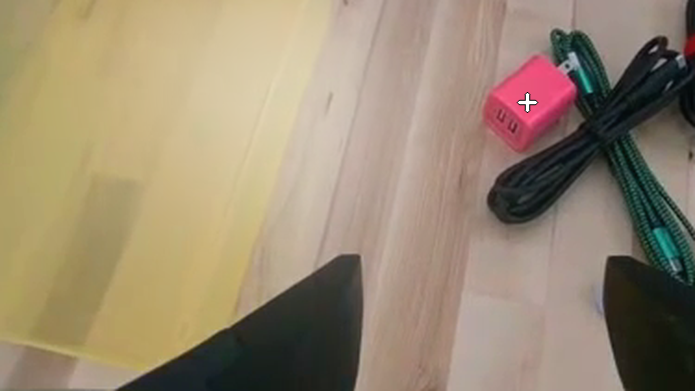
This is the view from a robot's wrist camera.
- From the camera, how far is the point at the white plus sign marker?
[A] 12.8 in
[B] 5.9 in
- A
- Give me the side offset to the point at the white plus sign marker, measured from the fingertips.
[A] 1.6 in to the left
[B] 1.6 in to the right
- B
